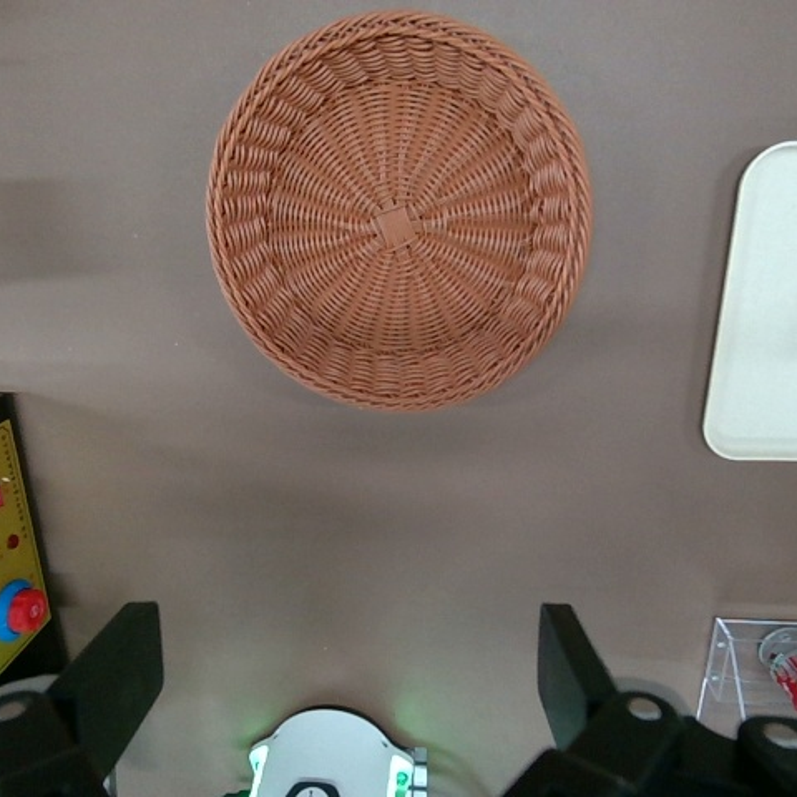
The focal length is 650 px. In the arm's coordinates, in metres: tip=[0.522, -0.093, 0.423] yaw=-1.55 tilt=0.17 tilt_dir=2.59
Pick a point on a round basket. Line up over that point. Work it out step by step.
Round basket: at (400, 186)
Going straight down, the gripper lands at: (429, 322)
Error right in the picture ≈ -0.024 m
Error up in the picture ≈ 0.112 m
Picture right, in the arm's axes = (cos(yaw), sin(yaw)) = (cos(-1.55), sin(-1.55)) = (0.021, -1.000)
Picture up, in the arm's axes = (-sin(yaw), cos(yaw)) = (1.000, 0.021)
Move = error right × picture right + error up × picture up = -0.024 × (0.021, -1.000) + 0.112 × (1.000, 0.021) = (0.111, 0.026) m
Goal = tip + move = (0.522, -0.093) + (0.111, 0.026) = (0.633, -0.067) m
Length of the move = √(0.111² + 0.026²) = 0.114 m
Lined up to begin with (within 0.02 m)? 0.114 ≥ 0.02, so no
